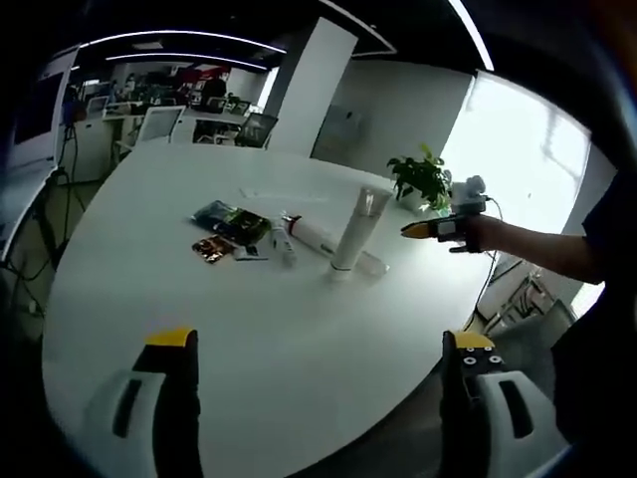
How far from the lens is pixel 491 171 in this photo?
1759 mm

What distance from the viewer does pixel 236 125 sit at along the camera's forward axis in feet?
6.797

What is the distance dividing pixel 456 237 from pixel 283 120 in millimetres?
2848

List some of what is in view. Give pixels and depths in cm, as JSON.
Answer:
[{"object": "white tube", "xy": [311, 235], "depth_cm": 44.2}, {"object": "slimmer tube", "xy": [284, 243], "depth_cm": 38.2}, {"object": "white round table", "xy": [149, 259], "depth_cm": 25.5}, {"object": "dark green packet", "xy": [231, 221], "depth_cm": 41.8}, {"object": "small brown sachet", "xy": [213, 250], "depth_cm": 33.4}]

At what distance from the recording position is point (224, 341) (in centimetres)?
21.6

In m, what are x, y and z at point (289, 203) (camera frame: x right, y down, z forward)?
(-0.097, -0.102, 0.594)

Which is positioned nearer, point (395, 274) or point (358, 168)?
point (395, 274)

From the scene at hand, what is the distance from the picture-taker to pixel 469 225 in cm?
32.0

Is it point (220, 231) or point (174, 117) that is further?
point (174, 117)

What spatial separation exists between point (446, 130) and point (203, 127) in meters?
3.016

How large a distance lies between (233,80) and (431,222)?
6.492 meters

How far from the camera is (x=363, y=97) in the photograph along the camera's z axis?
2.969 m

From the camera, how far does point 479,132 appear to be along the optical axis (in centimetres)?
177.4

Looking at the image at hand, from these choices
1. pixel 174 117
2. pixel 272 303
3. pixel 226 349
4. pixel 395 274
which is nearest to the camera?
pixel 226 349

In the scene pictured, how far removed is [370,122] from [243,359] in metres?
3.495

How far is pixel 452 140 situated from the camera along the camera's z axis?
6.799ft

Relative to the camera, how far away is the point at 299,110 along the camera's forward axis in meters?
2.536

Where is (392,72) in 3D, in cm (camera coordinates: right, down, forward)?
(113.5, -270.9, 246.4)
